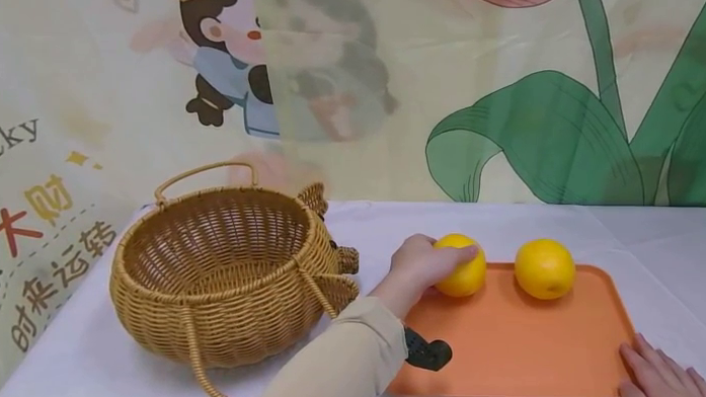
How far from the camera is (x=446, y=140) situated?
68.7 centimetres

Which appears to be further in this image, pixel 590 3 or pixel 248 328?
pixel 590 3

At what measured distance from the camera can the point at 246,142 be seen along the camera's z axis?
2.386ft

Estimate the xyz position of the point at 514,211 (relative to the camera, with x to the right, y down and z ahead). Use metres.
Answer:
(0.270, 0.024, 0.771)

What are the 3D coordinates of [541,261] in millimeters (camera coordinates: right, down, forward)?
(235, 88, 567)

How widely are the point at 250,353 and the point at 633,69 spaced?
24.10 inches

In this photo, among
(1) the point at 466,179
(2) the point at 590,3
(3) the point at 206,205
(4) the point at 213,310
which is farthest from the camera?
(1) the point at 466,179

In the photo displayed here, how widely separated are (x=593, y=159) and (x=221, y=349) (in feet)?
1.942

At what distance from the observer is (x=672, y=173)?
699 millimetres

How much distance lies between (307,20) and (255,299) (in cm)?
35.9

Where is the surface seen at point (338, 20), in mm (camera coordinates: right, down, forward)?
(-14, -233, 578)

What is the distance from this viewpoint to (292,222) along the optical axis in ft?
2.176

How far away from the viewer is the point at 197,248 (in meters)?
0.668

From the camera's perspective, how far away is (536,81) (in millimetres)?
607

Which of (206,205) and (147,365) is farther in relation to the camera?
(206,205)

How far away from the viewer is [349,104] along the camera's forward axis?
66.2 centimetres

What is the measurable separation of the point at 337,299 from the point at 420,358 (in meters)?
0.109

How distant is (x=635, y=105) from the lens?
24.88 inches

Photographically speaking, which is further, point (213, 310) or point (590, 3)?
point (590, 3)

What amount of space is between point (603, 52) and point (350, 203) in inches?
17.48

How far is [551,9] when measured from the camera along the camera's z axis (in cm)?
54.9

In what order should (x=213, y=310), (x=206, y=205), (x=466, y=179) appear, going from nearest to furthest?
(x=213, y=310)
(x=206, y=205)
(x=466, y=179)

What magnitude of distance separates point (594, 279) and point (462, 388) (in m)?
0.263
